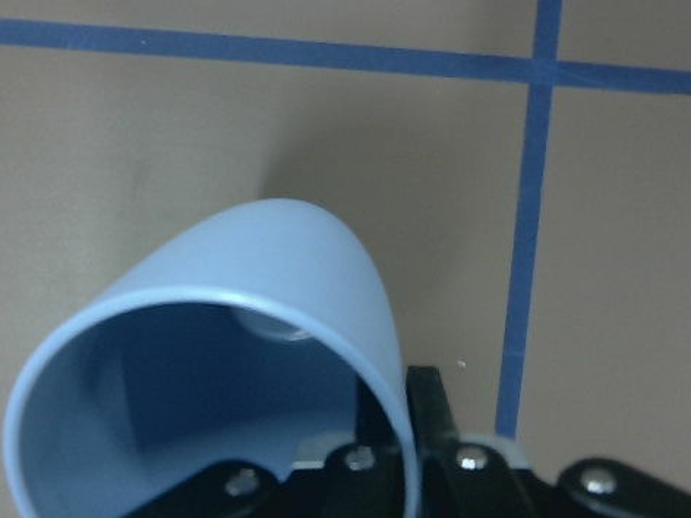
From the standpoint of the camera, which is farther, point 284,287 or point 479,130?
point 479,130

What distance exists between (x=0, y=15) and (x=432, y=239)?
0.182 metres

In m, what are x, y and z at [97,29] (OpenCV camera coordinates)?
(-0.092, -0.085, 0.250)

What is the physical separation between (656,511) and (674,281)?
19.1 centimetres

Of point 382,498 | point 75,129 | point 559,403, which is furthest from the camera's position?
point 559,403

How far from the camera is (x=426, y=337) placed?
26.9 centimetres

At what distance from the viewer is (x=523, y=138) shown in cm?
26.2

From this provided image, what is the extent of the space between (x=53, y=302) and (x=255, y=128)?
0.339ft

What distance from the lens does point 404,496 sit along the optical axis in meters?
0.122

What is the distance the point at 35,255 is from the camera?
25.9 cm

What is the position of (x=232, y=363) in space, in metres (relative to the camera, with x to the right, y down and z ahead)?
(-0.037, 0.034, 0.220)

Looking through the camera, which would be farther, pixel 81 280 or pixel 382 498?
pixel 81 280

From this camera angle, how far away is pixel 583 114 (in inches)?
10.27

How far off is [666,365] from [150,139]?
0.222 metres

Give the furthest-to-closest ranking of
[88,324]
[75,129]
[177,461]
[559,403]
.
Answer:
[559,403] → [75,129] → [177,461] → [88,324]

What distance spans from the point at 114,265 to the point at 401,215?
113 mm

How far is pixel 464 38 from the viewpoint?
25.5 centimetres

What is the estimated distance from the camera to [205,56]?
253 millimetres

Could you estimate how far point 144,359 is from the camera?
0.189 m

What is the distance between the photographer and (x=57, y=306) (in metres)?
0.263

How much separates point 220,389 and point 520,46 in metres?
0.167

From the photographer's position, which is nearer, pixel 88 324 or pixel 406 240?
pixel 88 324

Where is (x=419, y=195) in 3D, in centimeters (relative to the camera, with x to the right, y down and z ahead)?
(2.8, -2.5, 26.1)
